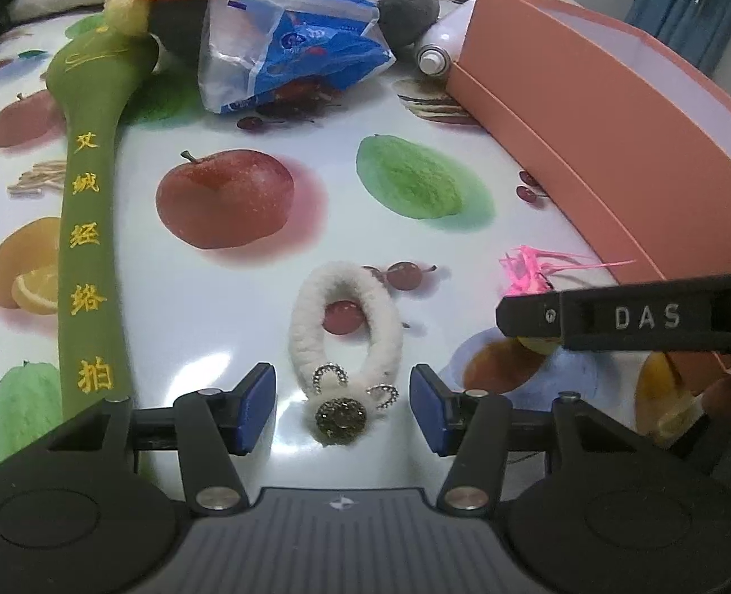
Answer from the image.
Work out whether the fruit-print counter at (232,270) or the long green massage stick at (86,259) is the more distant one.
The fruit-print counter.
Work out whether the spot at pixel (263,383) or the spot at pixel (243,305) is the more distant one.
The spot at pixel (243,305).
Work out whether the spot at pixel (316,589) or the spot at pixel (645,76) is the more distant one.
The spot at pixel (645,76).
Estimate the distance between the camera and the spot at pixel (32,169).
22.1 centimetres.
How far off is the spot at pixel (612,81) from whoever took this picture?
21.3 centimetres.
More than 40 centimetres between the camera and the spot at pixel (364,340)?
No.
